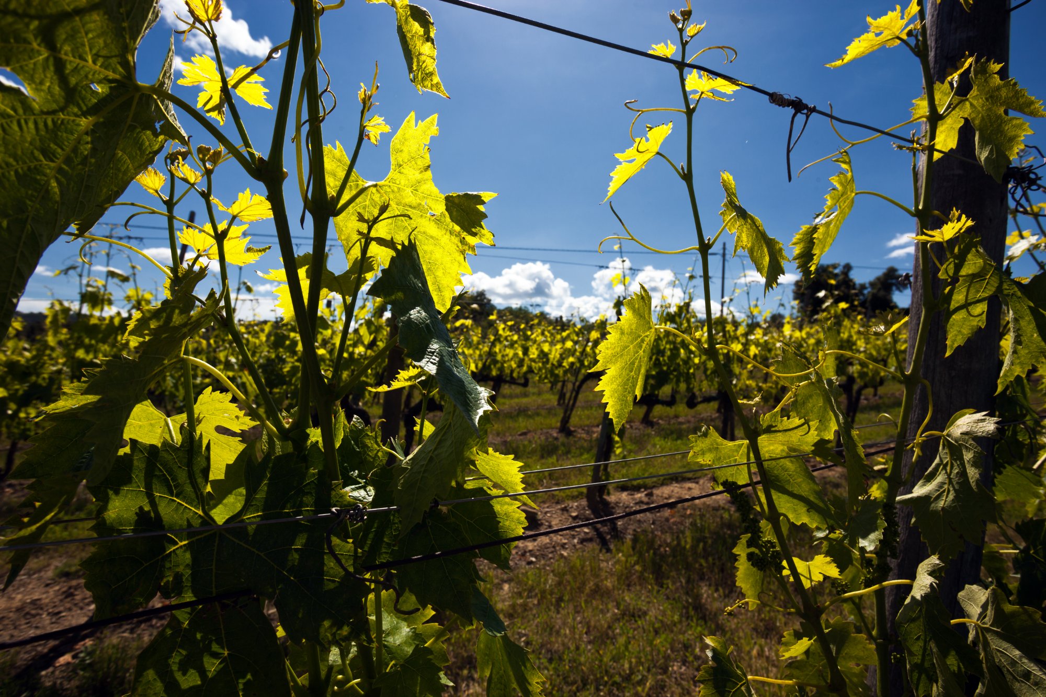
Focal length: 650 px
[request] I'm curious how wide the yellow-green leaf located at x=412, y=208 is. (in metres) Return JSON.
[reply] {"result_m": 0.137}
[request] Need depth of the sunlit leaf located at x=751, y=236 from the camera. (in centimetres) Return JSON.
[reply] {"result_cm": 65.9}
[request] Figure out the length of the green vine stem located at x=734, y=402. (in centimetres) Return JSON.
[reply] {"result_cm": 71.0}
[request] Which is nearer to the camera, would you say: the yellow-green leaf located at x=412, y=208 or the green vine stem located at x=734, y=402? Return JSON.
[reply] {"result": "yellow-green leaf"}
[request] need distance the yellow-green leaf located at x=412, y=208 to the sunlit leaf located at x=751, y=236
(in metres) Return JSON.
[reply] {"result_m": 0.341}
